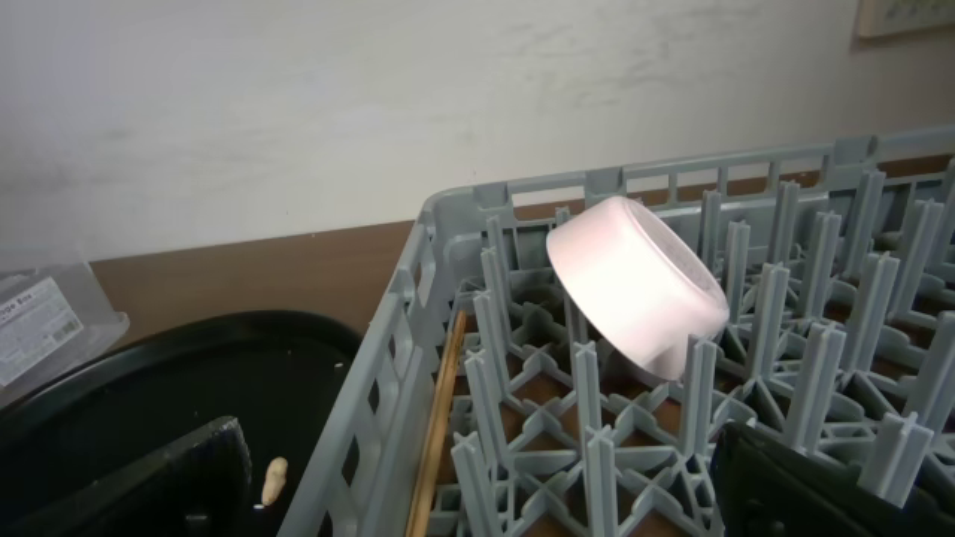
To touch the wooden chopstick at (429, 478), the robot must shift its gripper 24 millimeters to the left, 139 millimeters down and 116 millimeters forward.
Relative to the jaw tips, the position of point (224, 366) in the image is higher.
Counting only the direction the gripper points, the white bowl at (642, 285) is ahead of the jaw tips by 157 millimeters.
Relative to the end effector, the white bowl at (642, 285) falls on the right.
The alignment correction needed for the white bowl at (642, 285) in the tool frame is 88 millimeters to the right and 44 millimeters down.
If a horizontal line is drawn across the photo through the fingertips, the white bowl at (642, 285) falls above it.
